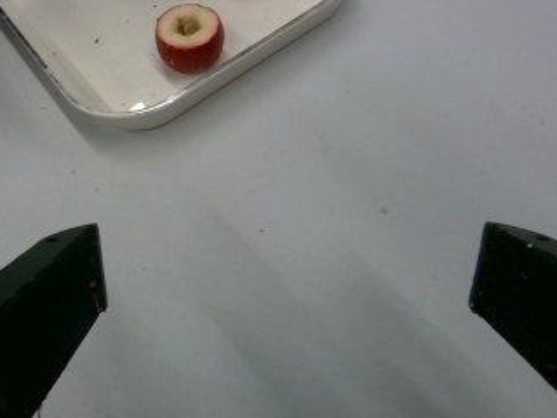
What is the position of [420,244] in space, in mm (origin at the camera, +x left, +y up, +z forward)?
(-51, -13, 140)

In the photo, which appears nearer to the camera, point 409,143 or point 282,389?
point 282,389

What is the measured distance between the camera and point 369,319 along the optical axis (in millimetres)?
128

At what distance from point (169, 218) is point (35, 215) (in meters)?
0.053

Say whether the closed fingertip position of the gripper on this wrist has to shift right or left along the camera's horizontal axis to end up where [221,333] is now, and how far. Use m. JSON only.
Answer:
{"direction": "left", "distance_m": 0.020}

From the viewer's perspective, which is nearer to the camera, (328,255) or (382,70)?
(328,255)

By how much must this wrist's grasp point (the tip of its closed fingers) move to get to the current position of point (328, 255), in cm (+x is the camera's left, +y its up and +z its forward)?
(-1.7, -1.0, 2.4)

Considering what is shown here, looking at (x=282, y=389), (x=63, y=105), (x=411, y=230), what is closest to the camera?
(x=282, y=389)

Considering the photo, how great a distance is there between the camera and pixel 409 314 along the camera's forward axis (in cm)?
12.9

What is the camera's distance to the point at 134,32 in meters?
0.178

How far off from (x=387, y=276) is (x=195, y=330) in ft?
0.223

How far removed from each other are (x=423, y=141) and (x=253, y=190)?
0.239 feet

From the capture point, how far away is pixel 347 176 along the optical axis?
0.495 feet

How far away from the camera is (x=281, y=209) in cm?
14.4

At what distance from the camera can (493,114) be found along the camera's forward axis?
16.5 centimetres

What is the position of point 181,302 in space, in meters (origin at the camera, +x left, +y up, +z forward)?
(0.033, -0.032, 0.128)

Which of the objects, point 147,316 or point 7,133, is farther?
point 7,133

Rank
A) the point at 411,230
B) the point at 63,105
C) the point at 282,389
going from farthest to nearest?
the point at 63,105 > the point at 411,230 > the point at 282,389

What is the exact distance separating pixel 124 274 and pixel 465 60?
17.4 centimetres

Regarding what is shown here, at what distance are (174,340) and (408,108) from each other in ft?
0.431

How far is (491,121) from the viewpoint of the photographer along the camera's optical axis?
0.537 ft

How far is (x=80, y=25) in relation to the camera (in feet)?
0.589

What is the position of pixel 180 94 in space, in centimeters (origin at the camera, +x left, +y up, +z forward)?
(3.8, 4.4, 14.2)

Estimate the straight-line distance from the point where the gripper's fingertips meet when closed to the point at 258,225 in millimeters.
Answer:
30

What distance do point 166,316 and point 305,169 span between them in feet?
0.248

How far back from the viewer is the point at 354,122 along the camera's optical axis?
0.162 m

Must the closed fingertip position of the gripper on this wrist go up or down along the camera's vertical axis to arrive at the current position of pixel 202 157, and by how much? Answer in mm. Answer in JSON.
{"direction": "up", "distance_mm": 27}
